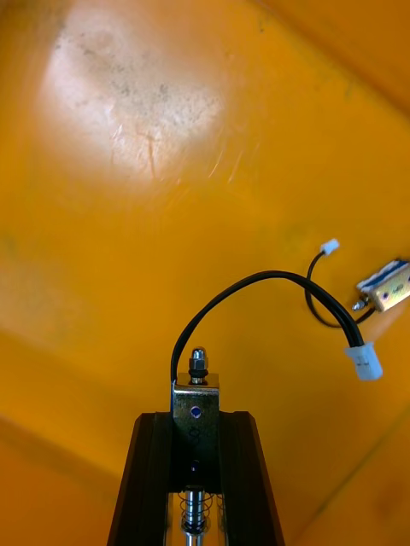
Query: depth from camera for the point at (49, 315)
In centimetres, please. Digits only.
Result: 19.0
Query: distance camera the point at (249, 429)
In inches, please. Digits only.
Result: 3.7
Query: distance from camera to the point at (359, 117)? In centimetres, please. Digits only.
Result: 17.0
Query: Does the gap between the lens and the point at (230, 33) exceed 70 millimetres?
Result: yes
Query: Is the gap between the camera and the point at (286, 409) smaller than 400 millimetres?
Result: yes
